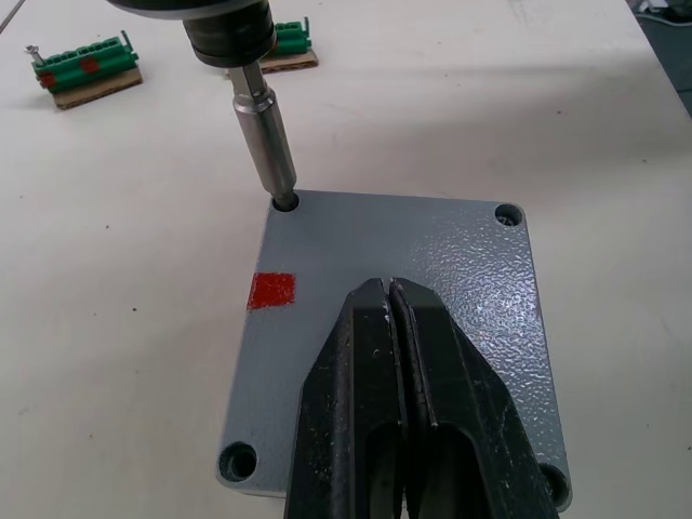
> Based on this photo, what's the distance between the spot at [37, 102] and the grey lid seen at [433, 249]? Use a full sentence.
The segment joining the spot at [37, 102] and the grey lid seen at [433, 249] has a length of 0.227 m.
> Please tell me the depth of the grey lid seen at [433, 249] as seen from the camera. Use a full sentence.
Looking through the camera, the grey lid seen at [433, 249] is about 0.109 m away.
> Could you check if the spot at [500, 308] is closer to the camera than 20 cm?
Yes
